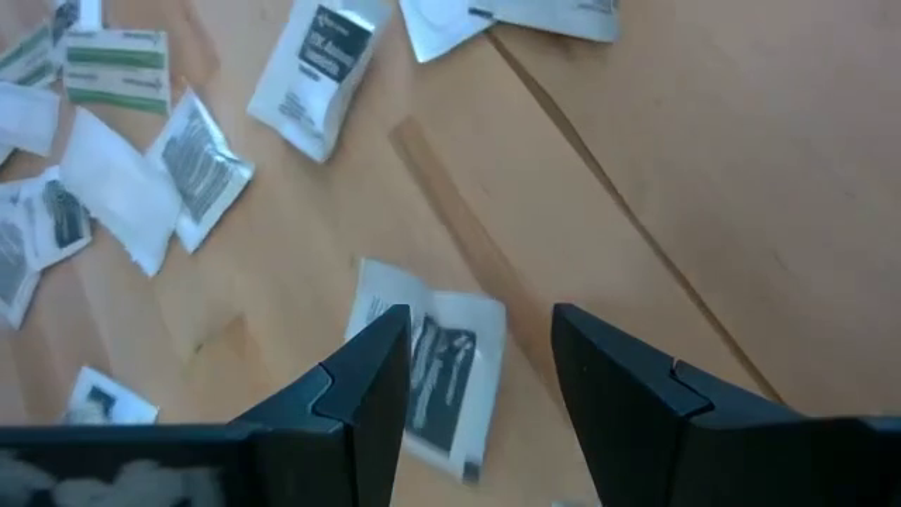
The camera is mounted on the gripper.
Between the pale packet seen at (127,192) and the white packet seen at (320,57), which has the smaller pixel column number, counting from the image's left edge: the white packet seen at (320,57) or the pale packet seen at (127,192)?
the pale packet
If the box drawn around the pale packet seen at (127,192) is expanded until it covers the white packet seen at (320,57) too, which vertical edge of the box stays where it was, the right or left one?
left
